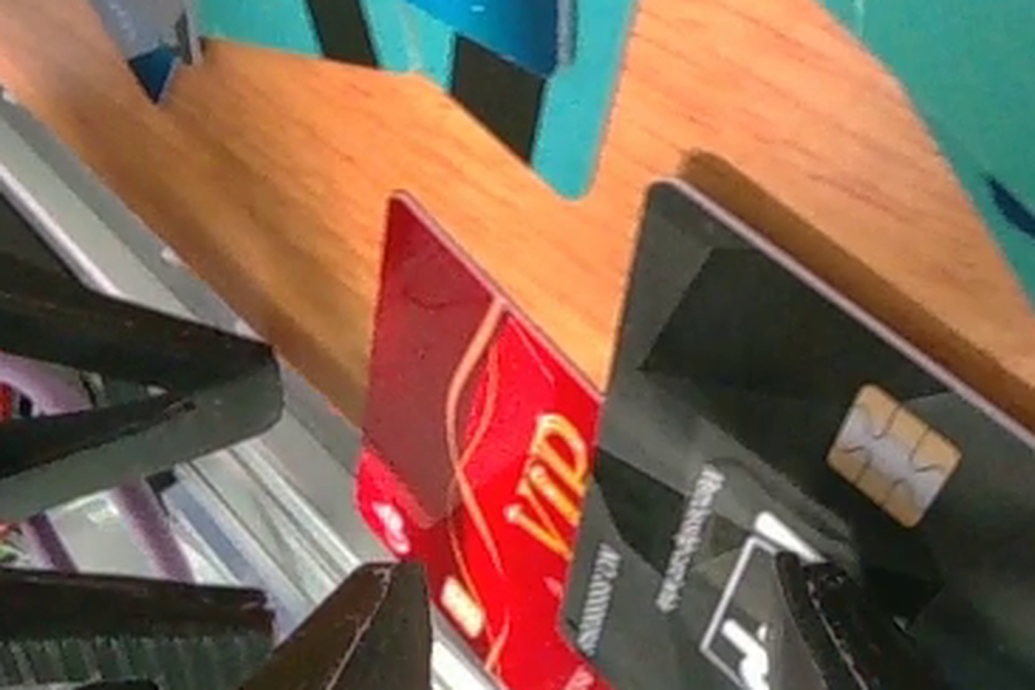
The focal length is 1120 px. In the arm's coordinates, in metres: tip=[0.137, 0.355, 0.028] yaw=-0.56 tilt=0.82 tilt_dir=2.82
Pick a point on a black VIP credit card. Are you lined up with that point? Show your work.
Black VIP credit card: pixel (773, 425)
Where the gripper would land, going straight down: (726, 515)
Offset right in the image ≈ 0.004 m
Offset up in the image ≈ 0.016 m
Image right, in the arm's axes = (cos(yaw), sin(yaw)) = (cos(-0.56), sin(-0.56)) = (0.847, -0.531)
Image up, in the arm's axes = (-sin(yaw), cos(yaw)) = (0.531, 0.847)
Move = offset right × image right + offset up × image up = 0.004 × (0.847, -0.531) + 0.016 × (0.531, 0.847) = (0.012, 0.011) m
Goal = tip + move = (0.137, 0.355) + (0.012, 0.011) = (0.149, 0.366) m
Distance to move = √(0.012² + 0.011²) = 0.016 m
Lined up (within 0.02 m)? 0.016 < 0.02, so yes
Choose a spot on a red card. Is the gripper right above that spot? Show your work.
Red card: pixel (476, 439)
Where the gripper would land, going straight down: (726, 515)
Offset right in the image ≈ -0.040 m
Offset up in the image ≈ -0.021 m (measured in the arm's xy plane; from this camera angle, the point appears above the landing spot)
Image right, in the arm's axes = (cos(yaw), sin(yaw)) = (cos(-0.56), sin(-0.56)) = (0.847, -0.531)
Image up, in the arm's axes = (-sin(yaw), cos(yaw)) = (0.531, 0.847)
Move = offset right × image right + offset up × image up = -0.040 × (0.847, -0.531) + (-0.021) × (0.531, 0.847) = (-0.045, 0.003) m
Goal = tip + move = (0.137, 0.355) + (-0.045, 0.003) = (0.092, 0.358) m
Distance to move = √((-0.045)² + 0.003²) = 0.045 m
Lined up (within 0.02 m)? 0.045 ≥ 0.02, so no
